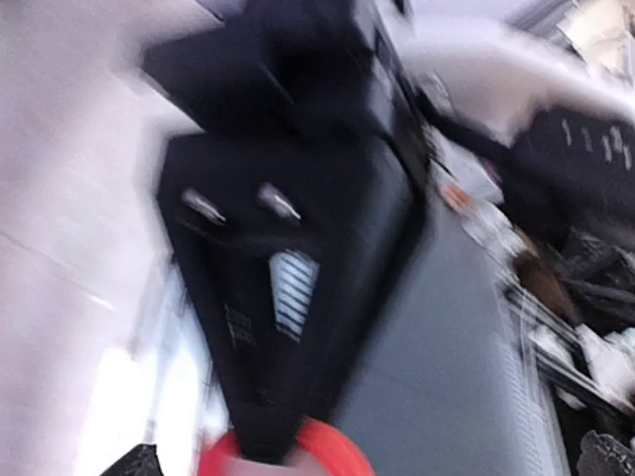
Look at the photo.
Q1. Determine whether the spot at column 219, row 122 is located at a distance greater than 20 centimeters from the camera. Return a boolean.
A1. false

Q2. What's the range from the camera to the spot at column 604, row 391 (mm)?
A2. Depth: 772 millimeters.

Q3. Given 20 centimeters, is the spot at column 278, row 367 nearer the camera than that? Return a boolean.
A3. true

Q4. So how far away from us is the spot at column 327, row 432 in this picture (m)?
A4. It's 0.119 meters away.

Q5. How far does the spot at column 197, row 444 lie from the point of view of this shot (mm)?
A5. The depth is 268 millimeters.

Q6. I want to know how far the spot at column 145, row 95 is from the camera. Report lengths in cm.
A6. I'd say 40.4 centimeters.

